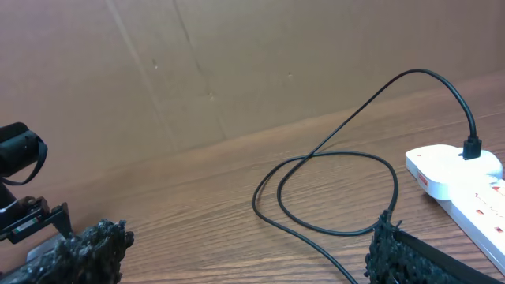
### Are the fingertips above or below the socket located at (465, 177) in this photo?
below

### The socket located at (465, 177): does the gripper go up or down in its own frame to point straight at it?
down

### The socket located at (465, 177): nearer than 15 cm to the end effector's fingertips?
nope

